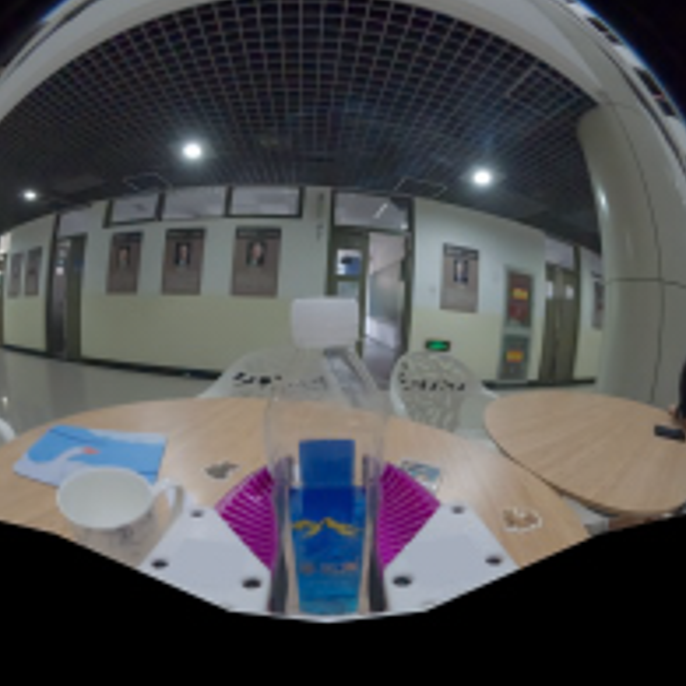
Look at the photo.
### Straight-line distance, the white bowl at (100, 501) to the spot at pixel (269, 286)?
Looks like 3.66 m.

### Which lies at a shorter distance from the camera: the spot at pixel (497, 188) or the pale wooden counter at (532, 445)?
The nearer one is the pale wooden counter at (532, 445).

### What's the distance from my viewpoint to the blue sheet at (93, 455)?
Roughly 0.34 m.

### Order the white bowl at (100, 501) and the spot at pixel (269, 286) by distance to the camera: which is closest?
Pretty sure it's the white bowl at (100, 501).

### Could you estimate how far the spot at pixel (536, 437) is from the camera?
Estimated at 0.57 m.

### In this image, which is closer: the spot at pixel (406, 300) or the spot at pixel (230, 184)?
Going with the spot at pixel (230, 184).

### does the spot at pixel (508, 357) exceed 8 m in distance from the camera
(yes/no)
No

